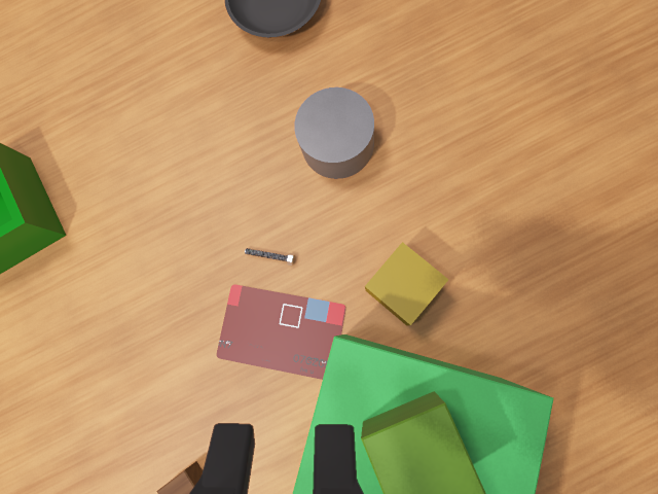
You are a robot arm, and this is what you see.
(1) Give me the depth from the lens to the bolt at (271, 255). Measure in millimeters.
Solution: About 340mm.
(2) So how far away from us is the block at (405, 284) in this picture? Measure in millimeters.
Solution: About 296mm.
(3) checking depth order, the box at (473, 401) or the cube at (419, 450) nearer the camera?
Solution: The cube.
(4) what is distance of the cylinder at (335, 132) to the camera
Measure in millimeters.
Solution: About 321mm.
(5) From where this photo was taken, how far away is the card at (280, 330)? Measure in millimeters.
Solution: About 335mm.
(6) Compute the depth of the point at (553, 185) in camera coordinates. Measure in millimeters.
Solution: About 336mm.
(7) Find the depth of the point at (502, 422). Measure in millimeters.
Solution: About 222mm.
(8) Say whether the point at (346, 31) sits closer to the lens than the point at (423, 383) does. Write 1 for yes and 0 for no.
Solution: 0
